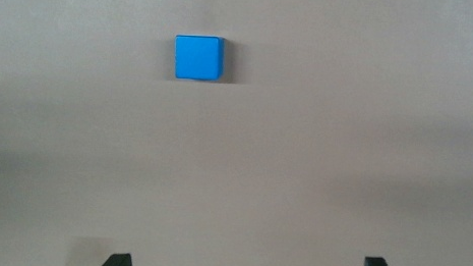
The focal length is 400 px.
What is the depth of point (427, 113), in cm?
50.4
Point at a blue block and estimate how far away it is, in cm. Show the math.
Position in the image: (197, 54)
Edge pixels: (175, 57), (223, 57)
Apparent size = 223 − 175 = 48 px
Real size ≈ 5.4 cm
Distance = focal length × real size / apparent size = 400 × 5.4 / 48 = 45.0 cm
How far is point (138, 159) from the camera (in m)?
0.526
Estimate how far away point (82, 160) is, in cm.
52.8
